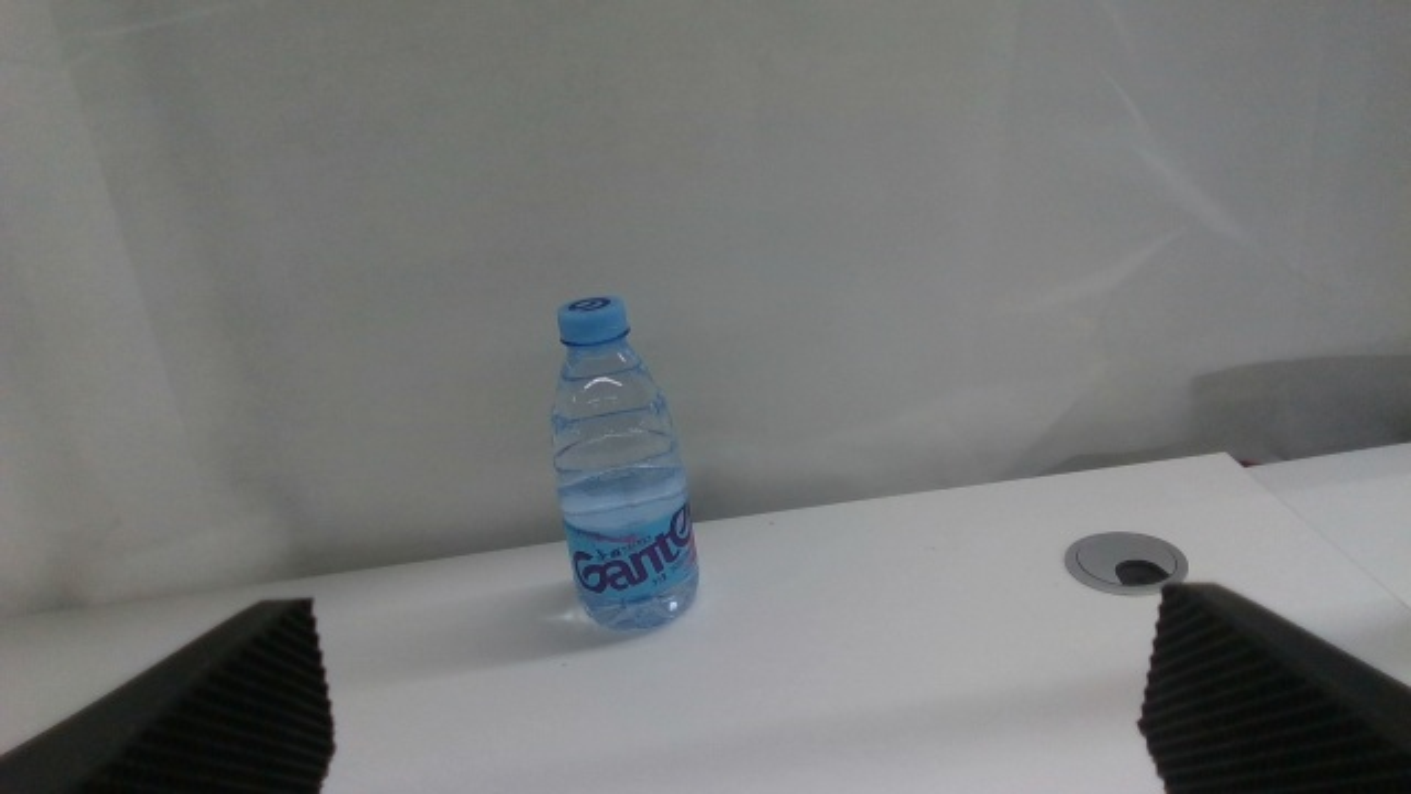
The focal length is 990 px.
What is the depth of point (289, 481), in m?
0.611
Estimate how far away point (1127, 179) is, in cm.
58.6
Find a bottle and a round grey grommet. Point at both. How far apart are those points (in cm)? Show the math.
Bottle: pixel (625, 503), depth ≈ 48.5 cm
Round grey grommet: pixel (1125, 563), depth ≈ 50.4 cm
Offset across the image ≈ 25.3 cm
Depth offset = 50.4 - 48.5 = 1.9 cm
Straight-line distance = √(offset across the image² + depth offset²) = √(25.3² + 1.9²) = 25.4 cm
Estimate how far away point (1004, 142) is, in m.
0.569
